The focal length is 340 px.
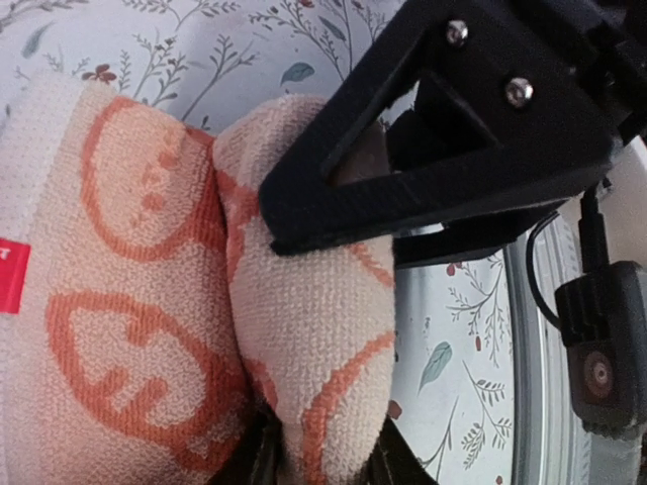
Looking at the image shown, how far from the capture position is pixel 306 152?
0.245 ft

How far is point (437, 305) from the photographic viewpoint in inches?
6.20

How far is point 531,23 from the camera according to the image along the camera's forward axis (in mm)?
61

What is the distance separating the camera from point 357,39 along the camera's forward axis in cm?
20.0

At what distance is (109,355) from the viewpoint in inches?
2.94

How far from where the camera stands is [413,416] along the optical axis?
130mm

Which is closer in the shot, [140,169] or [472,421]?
[140,169]

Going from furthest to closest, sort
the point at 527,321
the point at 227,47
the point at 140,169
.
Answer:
the point at 527,321
the point at 227,47
the point at 140,169

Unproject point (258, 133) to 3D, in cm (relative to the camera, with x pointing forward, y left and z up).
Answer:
(8.9, 1.7, 2.8)

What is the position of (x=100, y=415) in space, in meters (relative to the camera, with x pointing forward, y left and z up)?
(0.068, 0.057, -0.046)

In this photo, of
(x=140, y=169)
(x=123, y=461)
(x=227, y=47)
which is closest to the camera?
(x=123, y=461)

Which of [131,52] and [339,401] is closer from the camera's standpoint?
[339,401]

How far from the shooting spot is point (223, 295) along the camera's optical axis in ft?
0.32

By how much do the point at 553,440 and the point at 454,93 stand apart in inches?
10.22

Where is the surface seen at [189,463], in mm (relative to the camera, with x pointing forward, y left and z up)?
(78, 37, -64)

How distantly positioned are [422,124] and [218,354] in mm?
109

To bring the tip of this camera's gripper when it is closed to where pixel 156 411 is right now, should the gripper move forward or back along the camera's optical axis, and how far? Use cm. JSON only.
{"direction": "back", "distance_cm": 1.7}

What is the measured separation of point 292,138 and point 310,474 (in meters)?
0.08

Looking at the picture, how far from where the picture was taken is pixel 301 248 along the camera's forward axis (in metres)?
0.07

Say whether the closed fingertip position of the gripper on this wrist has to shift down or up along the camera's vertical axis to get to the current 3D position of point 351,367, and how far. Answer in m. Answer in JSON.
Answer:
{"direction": "up", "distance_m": 0.023}

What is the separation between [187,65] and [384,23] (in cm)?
17.5

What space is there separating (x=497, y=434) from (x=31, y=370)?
0.697ft

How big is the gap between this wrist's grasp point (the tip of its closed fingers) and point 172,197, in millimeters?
78

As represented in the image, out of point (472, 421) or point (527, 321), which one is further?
point (527, 321)

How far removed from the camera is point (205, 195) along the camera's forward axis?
0.10m

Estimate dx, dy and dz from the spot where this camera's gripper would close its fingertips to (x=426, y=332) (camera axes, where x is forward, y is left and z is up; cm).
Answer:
(5.5, -4.8, 0.8)
